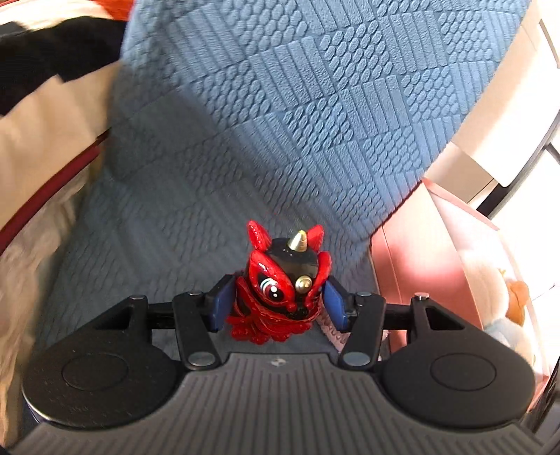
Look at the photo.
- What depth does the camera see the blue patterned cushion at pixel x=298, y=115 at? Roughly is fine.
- 23 centimeters
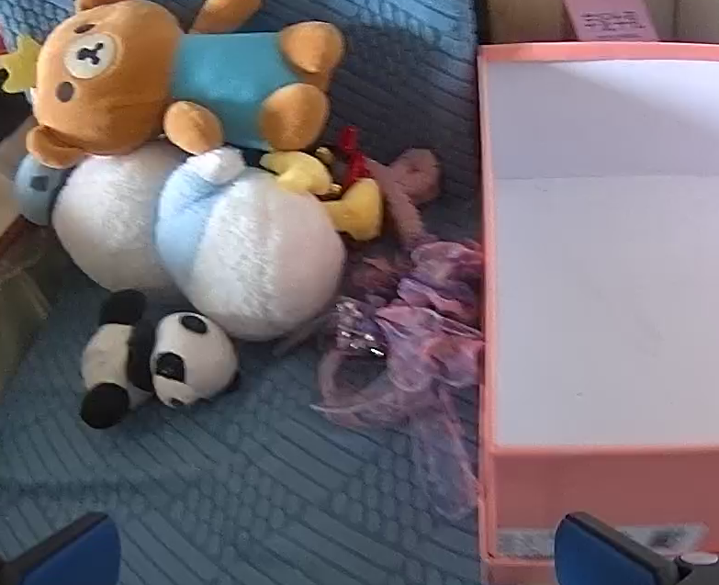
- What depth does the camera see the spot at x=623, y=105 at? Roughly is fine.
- 45 centimeters
